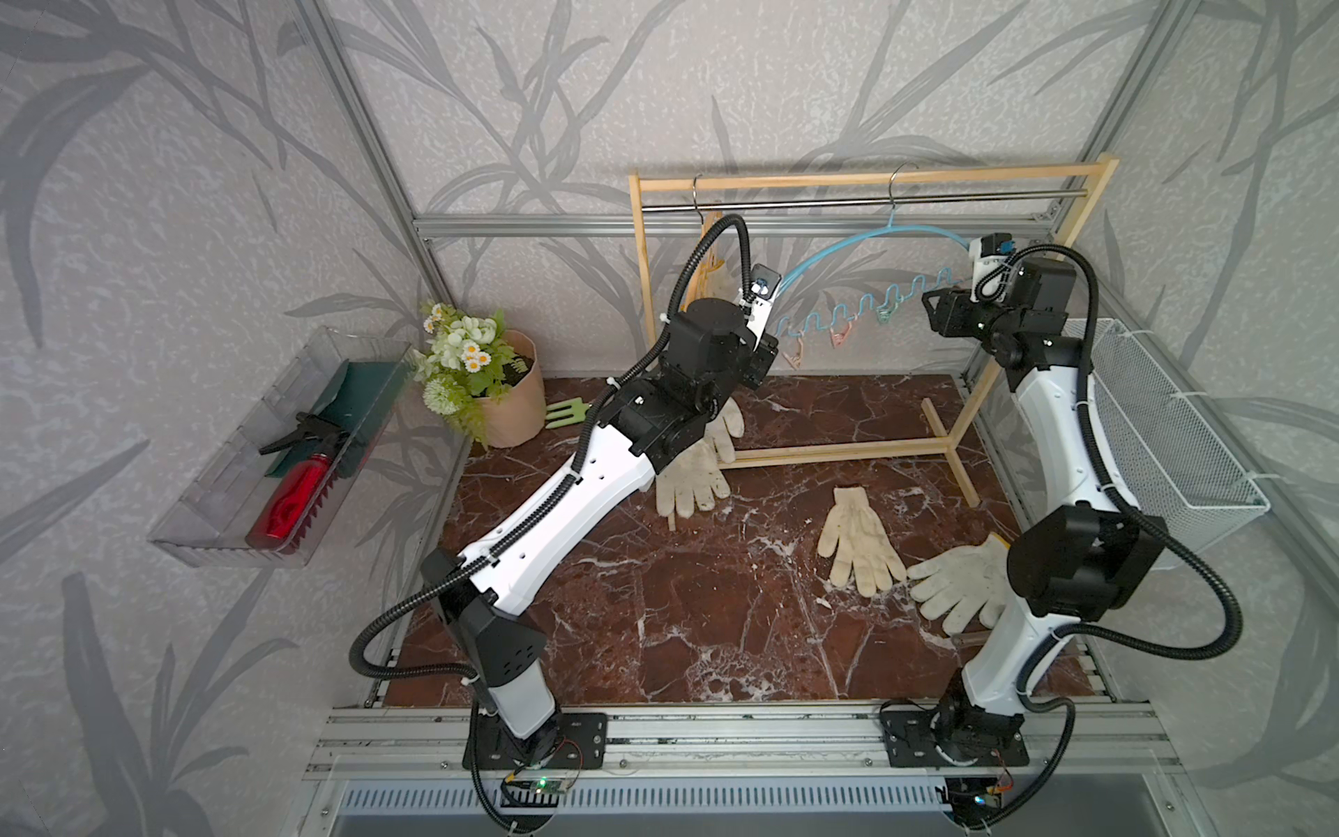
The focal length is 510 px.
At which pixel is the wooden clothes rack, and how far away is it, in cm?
(1104, 164), 63.9 cm
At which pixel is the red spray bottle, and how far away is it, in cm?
(296, 495), 60.8 cm
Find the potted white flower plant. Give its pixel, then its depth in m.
(485, 374), 0.890 m
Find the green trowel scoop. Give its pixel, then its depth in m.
(351, 404), 0.751 m
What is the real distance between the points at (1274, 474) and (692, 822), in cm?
84.9
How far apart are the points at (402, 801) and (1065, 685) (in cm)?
99.1
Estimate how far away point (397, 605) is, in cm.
40.3
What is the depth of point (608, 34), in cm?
75.0
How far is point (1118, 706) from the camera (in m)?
0.828
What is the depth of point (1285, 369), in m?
0.606
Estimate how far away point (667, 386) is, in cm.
52.4
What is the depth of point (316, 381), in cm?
75.1
